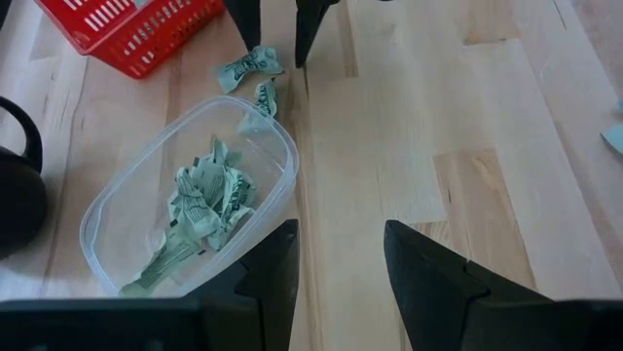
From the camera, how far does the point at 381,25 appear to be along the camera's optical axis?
0.912ft

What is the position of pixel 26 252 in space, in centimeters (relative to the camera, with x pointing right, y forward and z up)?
(-24.0, 26.1, -6.1)

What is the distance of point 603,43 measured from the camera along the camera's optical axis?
0.237 m

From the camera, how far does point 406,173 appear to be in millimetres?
229

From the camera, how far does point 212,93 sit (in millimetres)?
284

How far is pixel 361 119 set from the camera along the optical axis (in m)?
0.250

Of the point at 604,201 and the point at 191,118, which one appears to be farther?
the point at 191,118

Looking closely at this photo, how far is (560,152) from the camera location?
0.215m

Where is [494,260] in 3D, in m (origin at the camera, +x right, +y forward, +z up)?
(0.115, 0.200, -0.052)

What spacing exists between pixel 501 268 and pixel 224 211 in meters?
0.189

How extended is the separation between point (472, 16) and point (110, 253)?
0.356 meters

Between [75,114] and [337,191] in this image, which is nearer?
[337,191]

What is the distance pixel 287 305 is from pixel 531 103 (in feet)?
0.787

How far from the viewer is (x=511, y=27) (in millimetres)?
255

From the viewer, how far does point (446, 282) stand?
6.6 cm

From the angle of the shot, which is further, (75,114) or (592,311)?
(75,114)

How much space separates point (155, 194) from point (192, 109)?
81 millimetres
